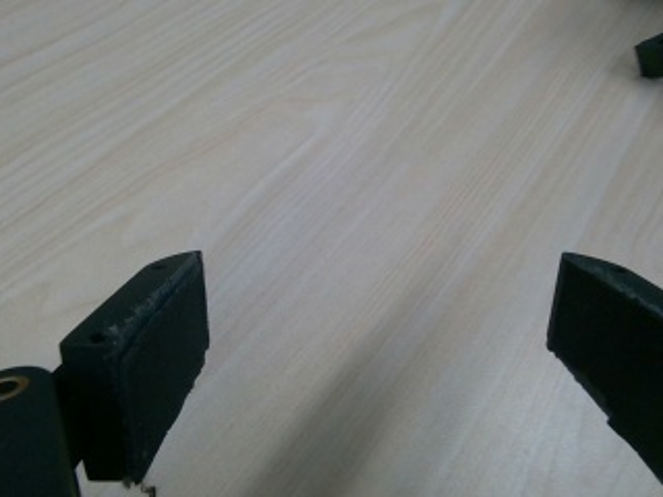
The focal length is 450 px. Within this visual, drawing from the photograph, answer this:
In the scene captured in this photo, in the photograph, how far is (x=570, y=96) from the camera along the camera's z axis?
0.236 meters

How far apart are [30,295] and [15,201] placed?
0.044 meters

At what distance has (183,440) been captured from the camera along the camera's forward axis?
14.6 centimetres

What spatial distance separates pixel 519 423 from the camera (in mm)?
155

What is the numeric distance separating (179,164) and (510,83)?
0.174 m

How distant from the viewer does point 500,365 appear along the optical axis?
0.539ft

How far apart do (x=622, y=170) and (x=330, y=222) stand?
14.6 centimetres

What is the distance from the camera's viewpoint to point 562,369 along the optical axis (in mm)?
165

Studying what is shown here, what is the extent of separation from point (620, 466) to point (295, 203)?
15.3 cm

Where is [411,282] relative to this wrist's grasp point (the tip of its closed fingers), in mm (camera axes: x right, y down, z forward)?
(20, 6, 64)

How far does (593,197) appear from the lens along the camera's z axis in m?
0.205

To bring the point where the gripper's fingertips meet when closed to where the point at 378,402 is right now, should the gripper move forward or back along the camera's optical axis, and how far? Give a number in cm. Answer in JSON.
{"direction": "forward", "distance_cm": 4.2}

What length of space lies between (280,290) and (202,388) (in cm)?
4.4

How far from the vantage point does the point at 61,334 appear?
159mm

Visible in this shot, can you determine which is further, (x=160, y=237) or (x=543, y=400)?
(x=160, y=237)

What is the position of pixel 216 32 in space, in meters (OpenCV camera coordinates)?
(-0.061, -0.115, 0.240)

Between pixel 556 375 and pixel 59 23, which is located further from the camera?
pixel 59 23

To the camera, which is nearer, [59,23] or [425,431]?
[425,431]

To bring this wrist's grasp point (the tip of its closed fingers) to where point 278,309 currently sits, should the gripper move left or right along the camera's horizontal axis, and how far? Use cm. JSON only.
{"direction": "left", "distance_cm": 3.1}

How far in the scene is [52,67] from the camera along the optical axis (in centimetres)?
22.0

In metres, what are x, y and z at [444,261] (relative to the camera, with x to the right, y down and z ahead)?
(0.046, 0.006, 0.183)

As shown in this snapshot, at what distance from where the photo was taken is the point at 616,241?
19.4 cm

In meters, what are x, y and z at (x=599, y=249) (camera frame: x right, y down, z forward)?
(0.116, 0.000, 0.191)

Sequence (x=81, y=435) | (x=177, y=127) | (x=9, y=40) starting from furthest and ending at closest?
(x=9, y=40) → (x=177, y=127) → (x=81, y=435)

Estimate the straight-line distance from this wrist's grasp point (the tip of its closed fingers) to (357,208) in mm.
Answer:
83

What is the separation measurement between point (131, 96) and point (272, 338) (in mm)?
138

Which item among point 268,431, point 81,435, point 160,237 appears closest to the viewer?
point 81,435
